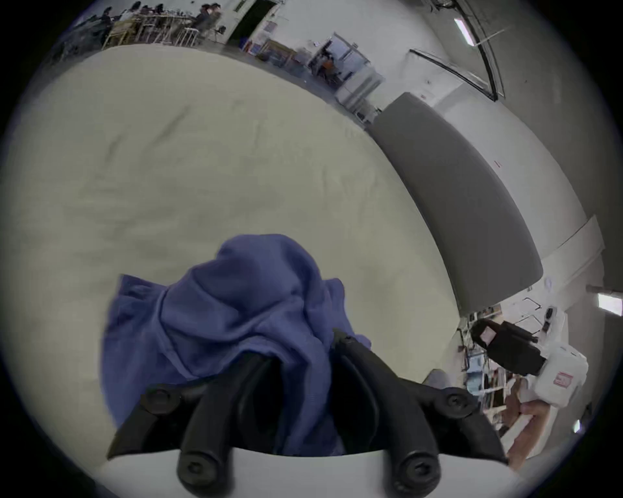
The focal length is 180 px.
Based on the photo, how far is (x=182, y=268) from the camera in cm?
15.0

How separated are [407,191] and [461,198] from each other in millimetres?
320

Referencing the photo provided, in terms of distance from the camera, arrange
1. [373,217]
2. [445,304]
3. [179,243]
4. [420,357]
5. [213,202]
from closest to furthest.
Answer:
[179,243] < [213,202] < [420,357] < [373,217] < [445,304]

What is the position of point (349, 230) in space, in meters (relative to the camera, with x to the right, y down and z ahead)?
(0.075, -0.039, 0.357)

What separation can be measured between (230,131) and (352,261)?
1.089ft

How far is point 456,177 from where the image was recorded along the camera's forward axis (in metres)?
0.726

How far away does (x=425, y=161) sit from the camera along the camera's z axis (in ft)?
2.838

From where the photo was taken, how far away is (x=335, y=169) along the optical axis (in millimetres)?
458

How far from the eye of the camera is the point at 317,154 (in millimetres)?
435

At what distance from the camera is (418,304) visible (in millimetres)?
420

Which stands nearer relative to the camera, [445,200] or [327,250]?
[327,250]

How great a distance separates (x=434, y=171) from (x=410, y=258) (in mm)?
683

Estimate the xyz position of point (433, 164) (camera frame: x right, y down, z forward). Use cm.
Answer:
(69.3, -48.7, 82.8)

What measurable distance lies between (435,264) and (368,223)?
1.640 feet

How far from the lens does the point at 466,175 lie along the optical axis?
678 mm

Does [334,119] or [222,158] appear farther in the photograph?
[334,119]

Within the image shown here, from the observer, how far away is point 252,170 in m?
0.268

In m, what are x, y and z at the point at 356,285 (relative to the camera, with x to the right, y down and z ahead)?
(0.074, 0.059, 0.296)

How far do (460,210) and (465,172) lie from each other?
0.214 metres

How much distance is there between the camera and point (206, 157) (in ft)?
0.735

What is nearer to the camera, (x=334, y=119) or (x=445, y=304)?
(x=445, y=304)

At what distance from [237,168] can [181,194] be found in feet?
0.332

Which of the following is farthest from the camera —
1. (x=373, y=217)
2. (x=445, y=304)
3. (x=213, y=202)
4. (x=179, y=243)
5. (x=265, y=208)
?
(x=445, y=304)
